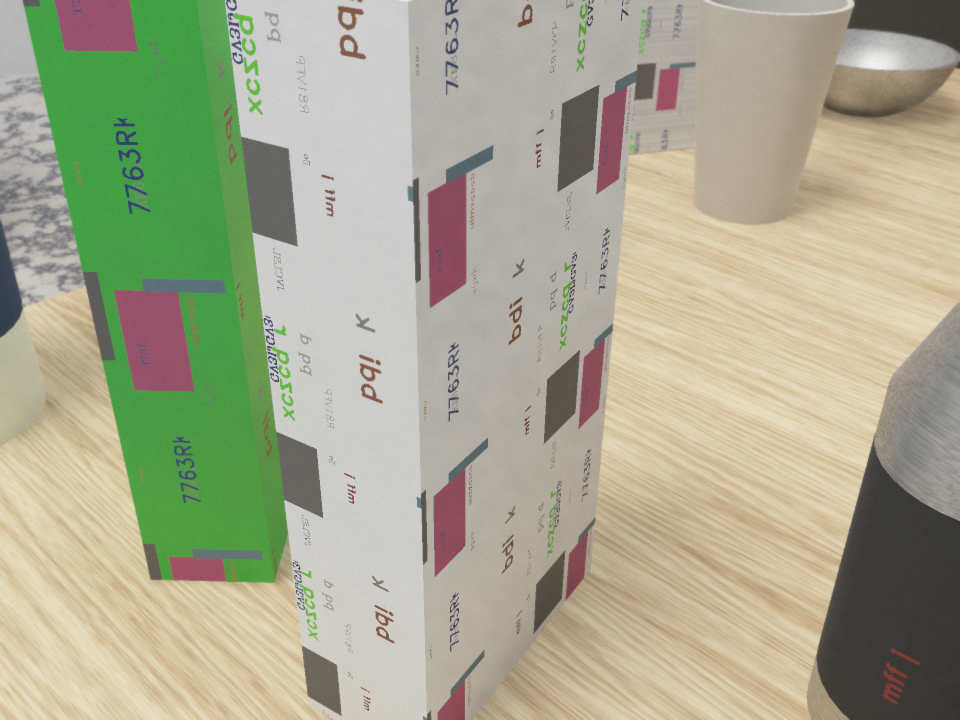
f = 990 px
> Say which is nearer to the lens: the cup @ (x=760, y=101) or the bowl @ (x=887, y=85).
The cup is closest.
> Compare the spot at pixel (x=651, y=51) with the spot at pixel (x=368, y=629): which one is closer to the camera?
I'd say the spot at pixel (x=368, y=629).
> please estimate depth for the spot at pixel (x=802, y=689)
It's roughly 27.4 cm from the lens.
> How far is the cup @ (x=760, y=101) located from the bowl @ (x=887, y=85)?
roughly 22.0 cm
> I'm trying to figure out if the spot at pixel (x=646, y=209) or the spot at pixel (x=543, y=422) is closer to the camera. Which?
That's the spot at pixel (x=543, y=422).
> Are the camera and the spot at pixel (x=251, y=691) separated by more than 20 cm? Return a boolean.
true
> Let me know the depth of the spot at pixel (x=605, y=84).
21.9 cm or so.
